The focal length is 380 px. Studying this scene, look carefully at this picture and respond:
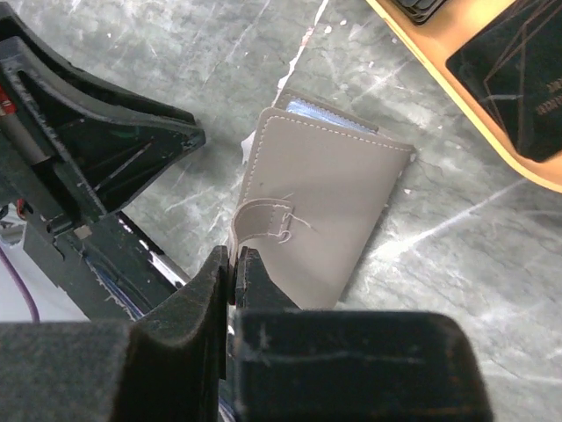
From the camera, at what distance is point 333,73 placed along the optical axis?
209 millimetres

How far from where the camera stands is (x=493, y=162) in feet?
0.604

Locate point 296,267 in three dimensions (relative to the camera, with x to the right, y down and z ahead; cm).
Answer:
(0.8, 3.1, 21.0)

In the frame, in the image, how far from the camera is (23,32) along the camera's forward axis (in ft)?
0.551

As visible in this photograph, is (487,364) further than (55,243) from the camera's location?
No

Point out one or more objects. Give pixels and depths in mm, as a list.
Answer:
- card holder [322,202]: 198 mm

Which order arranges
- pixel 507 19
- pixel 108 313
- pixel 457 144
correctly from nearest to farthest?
pixel 507 19 < pixel 457 144 < pixel 108 313

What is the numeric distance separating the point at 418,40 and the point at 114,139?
16.0 centimetres

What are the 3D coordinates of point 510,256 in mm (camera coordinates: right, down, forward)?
(109, 22, 189)

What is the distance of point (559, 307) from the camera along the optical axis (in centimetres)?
18.4

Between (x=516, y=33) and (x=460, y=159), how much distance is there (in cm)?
5.6

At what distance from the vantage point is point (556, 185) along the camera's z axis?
0.139 meters

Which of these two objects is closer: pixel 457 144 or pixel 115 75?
pixel 457 144

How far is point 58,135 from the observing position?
0.170 m

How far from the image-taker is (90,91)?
0.661ft

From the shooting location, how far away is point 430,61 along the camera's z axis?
0.173 meters

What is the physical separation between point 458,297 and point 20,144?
0.225 metres

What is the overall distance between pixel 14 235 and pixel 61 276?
87mm
